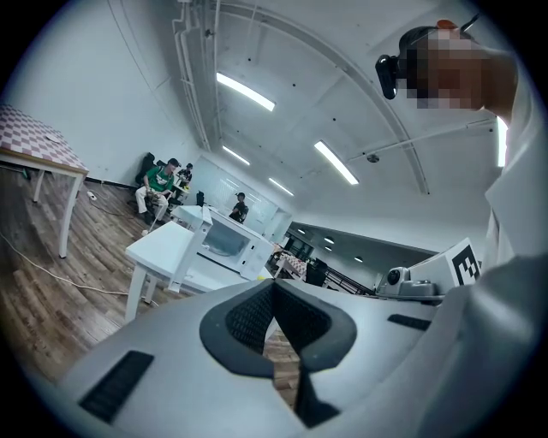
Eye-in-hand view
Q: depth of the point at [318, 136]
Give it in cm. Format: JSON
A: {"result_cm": 287}
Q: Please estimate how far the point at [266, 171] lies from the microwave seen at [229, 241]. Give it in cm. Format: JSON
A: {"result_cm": 537}
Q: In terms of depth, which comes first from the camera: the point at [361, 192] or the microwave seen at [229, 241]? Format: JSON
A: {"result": "microwave seen at [229, 241]"}
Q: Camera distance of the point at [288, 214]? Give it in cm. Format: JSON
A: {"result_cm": 587}
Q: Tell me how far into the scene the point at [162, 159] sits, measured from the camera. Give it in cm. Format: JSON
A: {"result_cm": 311}
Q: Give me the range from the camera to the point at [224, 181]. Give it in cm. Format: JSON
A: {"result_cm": 536}
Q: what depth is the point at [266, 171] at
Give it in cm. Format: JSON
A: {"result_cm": 575}
